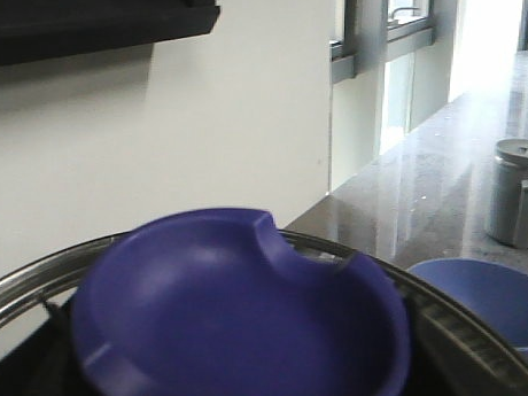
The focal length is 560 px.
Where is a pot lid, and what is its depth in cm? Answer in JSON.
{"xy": [240, 335], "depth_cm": 11.1}
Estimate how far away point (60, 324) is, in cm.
9.8
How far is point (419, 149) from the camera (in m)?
1.080
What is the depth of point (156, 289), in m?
0.116
